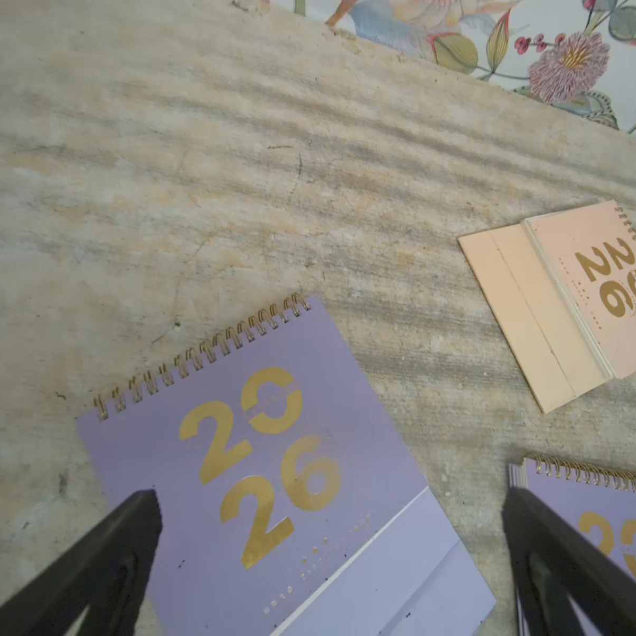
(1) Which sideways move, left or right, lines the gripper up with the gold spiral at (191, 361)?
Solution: Left
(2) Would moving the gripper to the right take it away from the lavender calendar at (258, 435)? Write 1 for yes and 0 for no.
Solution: 1
